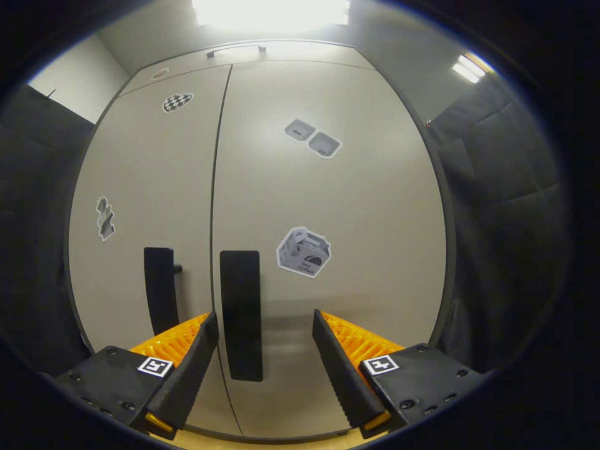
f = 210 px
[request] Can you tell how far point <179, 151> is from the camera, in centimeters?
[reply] about 17.4 cm
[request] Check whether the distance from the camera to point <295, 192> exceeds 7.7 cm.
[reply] yes
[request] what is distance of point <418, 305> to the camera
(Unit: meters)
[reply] about 0.172 m
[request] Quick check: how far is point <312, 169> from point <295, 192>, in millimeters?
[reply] about 31 mm
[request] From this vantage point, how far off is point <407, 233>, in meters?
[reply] about 0.182 m
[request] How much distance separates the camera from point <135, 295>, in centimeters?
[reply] about 14.6 cm
